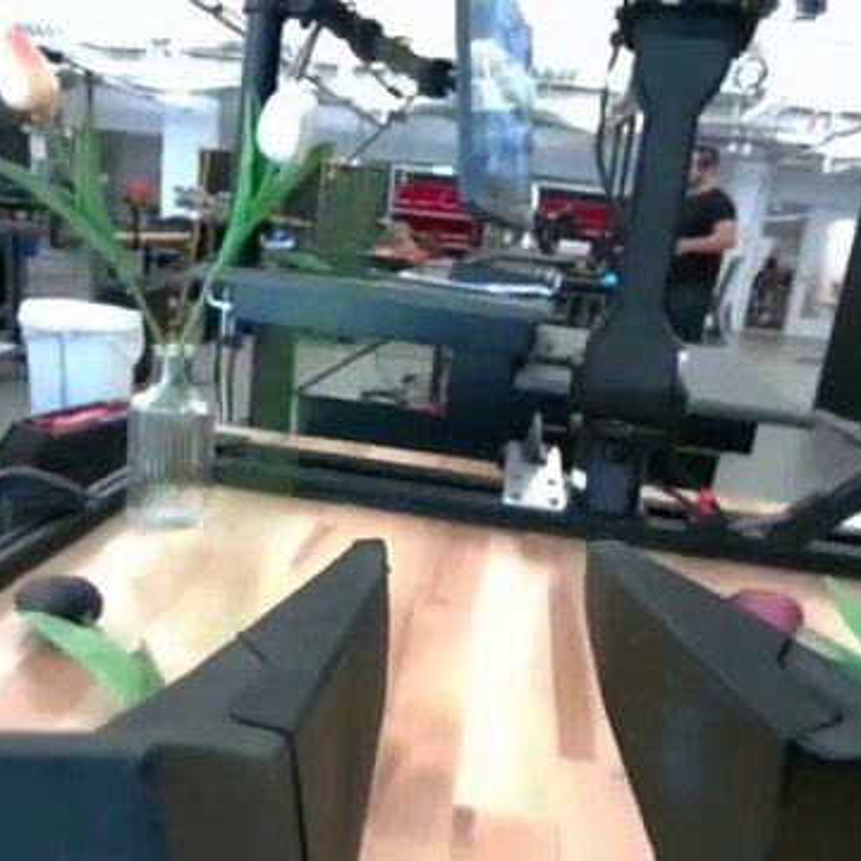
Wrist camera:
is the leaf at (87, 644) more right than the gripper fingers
No.
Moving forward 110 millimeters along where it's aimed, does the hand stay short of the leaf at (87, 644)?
Yes.
